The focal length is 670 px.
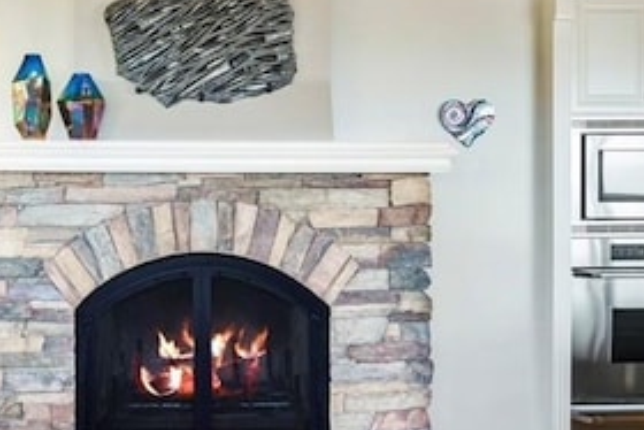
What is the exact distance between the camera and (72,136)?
242 centimetres

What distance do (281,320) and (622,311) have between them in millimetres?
1485

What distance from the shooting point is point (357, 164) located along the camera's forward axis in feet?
8.16

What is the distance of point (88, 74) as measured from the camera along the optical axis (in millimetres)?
2445

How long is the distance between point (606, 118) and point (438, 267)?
94 cm

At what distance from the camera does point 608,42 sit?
10.1ft

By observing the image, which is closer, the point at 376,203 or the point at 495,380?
the point at 376,203

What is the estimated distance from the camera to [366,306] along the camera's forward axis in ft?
8.59

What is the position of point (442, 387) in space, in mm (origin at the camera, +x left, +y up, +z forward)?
(-500, -748, 3180)

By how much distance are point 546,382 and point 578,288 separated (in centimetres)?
43

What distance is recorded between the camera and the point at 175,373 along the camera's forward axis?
2591 millimetres

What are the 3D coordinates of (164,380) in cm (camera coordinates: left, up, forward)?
(62, -64, 259)

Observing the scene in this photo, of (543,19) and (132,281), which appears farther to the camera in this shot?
(543,19)

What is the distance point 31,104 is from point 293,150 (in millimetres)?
1017

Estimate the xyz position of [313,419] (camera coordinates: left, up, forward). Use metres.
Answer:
(0.05, -0.76, 2.62)

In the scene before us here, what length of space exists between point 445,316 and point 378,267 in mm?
680

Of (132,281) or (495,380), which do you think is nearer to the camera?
(132,281)

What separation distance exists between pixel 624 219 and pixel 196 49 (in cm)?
194

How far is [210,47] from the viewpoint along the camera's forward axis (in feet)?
8.28

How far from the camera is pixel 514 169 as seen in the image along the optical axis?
10.4 ft

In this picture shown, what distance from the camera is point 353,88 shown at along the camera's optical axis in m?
3.01
